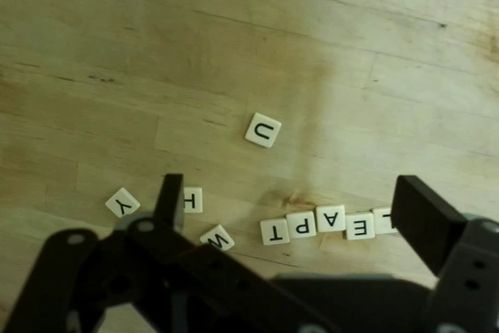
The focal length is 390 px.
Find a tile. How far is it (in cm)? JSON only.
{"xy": [263, 128], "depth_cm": 25.3}
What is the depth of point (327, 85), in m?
0.245
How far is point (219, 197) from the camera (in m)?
0.275
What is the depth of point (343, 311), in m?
0.085
